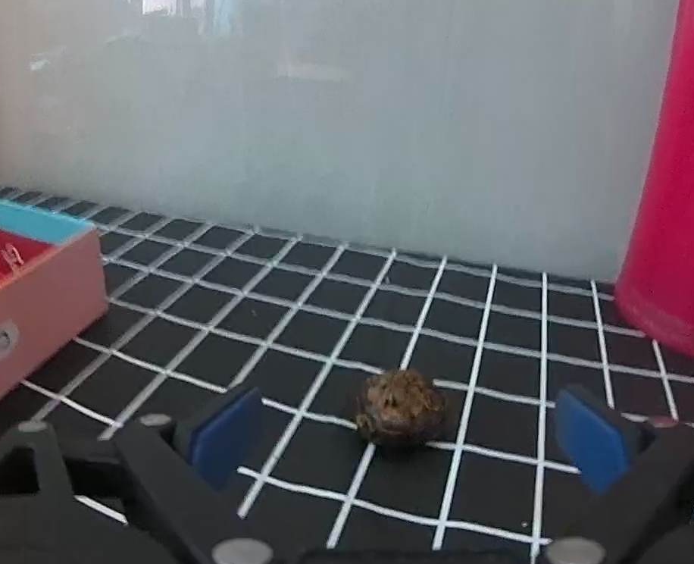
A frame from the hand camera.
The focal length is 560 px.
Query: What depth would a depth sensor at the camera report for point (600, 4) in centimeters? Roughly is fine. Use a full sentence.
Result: In this image, the depth of point (600, 4) is roughly 36cm.
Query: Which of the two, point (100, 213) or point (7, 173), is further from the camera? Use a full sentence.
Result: Seen from the camera, of point (100, 213) and point (7, 173) the further one is point (7, 173).
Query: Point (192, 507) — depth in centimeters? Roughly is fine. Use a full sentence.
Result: In camera coordinates, point (192, 507) has a depth of 7cm.
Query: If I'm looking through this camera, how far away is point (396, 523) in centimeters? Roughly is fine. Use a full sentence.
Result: In this image, the depth of point (396, 523) is roughly 22cm.
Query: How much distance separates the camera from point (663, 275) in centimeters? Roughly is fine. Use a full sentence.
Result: Relative to the camera, point (663, 275) sits at a depth of 34cm.
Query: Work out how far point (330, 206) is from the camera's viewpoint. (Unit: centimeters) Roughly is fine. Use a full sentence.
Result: In camera coordinates, point (330, 206) has a depth of 49cm.
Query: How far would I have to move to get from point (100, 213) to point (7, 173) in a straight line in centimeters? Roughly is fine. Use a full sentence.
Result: Between point (100, 213) and point (7, 173), the distance is 23cm.
